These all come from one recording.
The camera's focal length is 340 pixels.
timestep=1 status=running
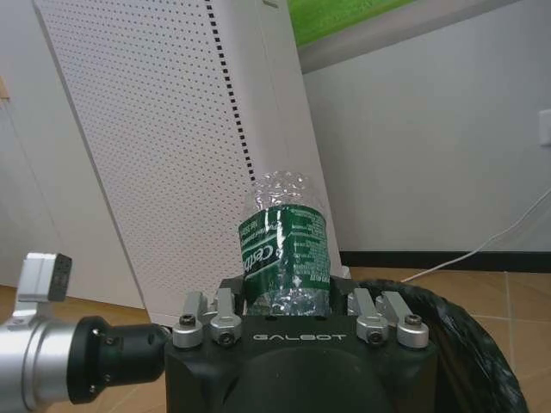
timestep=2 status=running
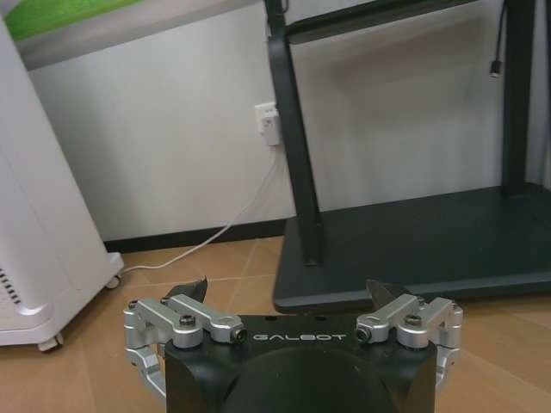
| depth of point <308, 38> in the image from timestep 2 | 744 mm |
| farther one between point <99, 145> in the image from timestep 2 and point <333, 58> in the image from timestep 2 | point <99, 145> in the image from timestep 2 |
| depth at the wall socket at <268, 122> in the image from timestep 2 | 974 mm |
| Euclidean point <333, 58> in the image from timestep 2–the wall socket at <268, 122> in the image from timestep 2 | 245 mm |
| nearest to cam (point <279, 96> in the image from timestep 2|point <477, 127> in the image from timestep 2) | point <279, 96> in the image from timestep 2 |
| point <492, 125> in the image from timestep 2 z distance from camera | 899 mm |
